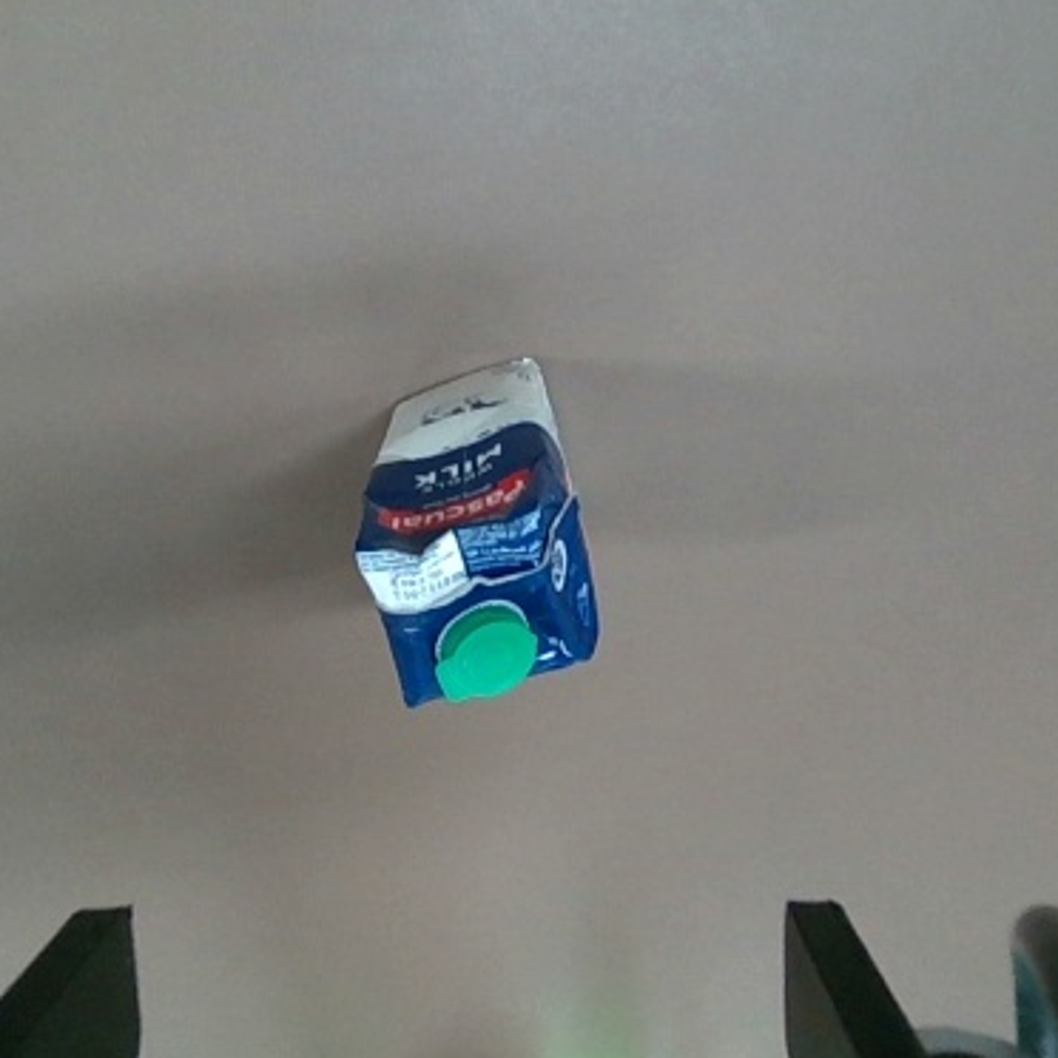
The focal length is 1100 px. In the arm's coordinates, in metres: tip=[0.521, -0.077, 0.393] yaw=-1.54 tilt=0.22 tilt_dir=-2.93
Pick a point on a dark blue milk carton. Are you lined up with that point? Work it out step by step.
Dark blue milk carton: pixel (473, 553)
Going straight down, the gripper lands at: (467, 442)
Gap right in the image ≈ 0.002 m
Gap up in the image ≈ -0.015 m
Image right, in the arm's axes = (cos(yaw), sin(yaw)) = (cos(-1.54), sin(-1.54)) = (0.031, -1.000)
Image up, in the arm's axes = (-sin(yaw), cos(yaw)) = (1.000, 0.031)
Move = gap right × image right + gap up × image up = 0.002 × (0.031, -1.000) + (-0.015) × (1.000, 0.031) = (-0.015, -0.002) m
New position = tip + move = (0.521, -0.077) + (-0.015, -0.002) = (0.506, -0.079) m
Length of the move = √((-0.015)² + (-0.002)²) = 0.015 m
Lined up (within 0.02 m)? 0.015 < 0.02, so yes
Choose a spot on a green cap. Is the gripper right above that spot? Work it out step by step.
Green cap: pixel (484, 652)
Going straight down, the gripper lands at: (467, 442)
Gap right in the image ≈ 0.005 m
Gap up in the image ≈ -0.048 m
Image right, in the arm's axes = (cos(yaw), sin(yaw)) = (cos(-1.54), sin(-1.54)) = (0.031, -1.000)
Image up, in the arm's axes = (-sin(yaw), cos(yaw)) = (1.000, 0.031)
Move = gap right × image right + gap up × image up = 0.005 × (0.031, -1.000) + (-0.048) × (1.000, 0.031) = (-0.048, -0.006) m
New position = tip + move = (0.521, -0.077) + (-0.048, -0.006) = (0.473, -0.083) m
Length of the move = √((-0.048)² + (-0.006)²) = 0.048 m
Lined up (within 0.02 m)? 0.048 ≥ 0.02, so no
